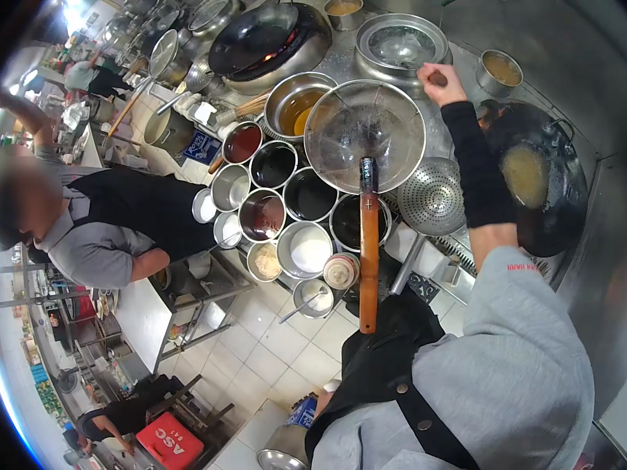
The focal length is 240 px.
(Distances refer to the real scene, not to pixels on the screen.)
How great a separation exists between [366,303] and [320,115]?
48.8 centimetres

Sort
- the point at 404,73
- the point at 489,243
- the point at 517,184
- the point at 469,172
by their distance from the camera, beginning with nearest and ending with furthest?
the point at 489,243
the point at 469,172
the point at 517,184
the point at 404,73

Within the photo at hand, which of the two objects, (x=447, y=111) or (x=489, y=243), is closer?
(x=489, y=243)

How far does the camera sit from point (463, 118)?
1.114ft

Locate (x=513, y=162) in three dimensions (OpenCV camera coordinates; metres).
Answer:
(0.621, -0.239, 0.537)

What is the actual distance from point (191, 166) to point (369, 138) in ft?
6.481

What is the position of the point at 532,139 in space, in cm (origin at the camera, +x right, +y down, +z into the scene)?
(69.5, -32.3, 48.7)

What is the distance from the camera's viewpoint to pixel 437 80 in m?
0.347

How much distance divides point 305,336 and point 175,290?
94.8cm

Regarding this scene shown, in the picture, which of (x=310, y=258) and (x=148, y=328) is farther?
(x=148, y=328)

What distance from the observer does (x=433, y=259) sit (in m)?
0.654

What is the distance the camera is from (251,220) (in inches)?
29.44

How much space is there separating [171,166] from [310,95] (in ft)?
6.664

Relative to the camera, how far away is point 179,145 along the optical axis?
5.019 ft

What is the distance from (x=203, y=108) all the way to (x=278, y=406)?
7.009 ft

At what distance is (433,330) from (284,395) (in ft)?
5.552

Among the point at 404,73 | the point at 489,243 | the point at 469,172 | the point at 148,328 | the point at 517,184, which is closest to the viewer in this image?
the point at 489,243

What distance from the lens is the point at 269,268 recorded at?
75.7cm

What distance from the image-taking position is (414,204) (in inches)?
27.34

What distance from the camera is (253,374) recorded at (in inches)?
69.96

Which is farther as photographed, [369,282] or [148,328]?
[148,328]

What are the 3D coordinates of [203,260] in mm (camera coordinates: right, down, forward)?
(-783, 174, 1583)

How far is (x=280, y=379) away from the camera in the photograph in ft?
5.526
